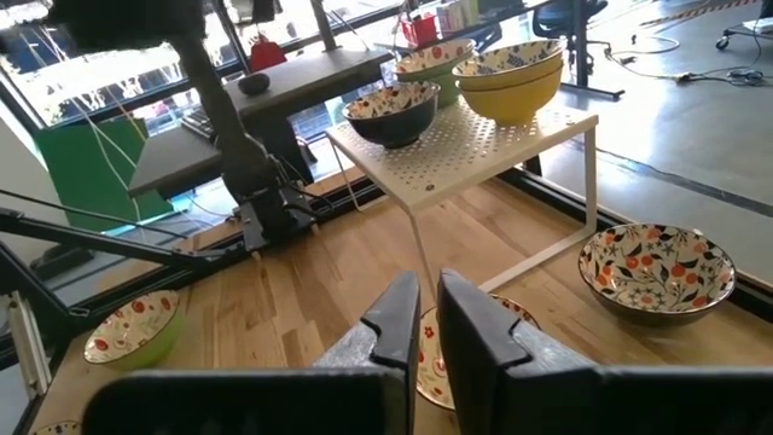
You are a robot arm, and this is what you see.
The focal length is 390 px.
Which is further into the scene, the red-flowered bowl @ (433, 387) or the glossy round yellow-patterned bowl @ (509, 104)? The glossy round yellow-patterned bowl.
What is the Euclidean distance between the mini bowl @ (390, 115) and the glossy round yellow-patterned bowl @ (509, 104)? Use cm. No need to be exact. 13 cm.
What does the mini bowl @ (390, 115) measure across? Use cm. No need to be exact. 10 cm.
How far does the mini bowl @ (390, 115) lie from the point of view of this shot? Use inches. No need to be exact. 17 in.
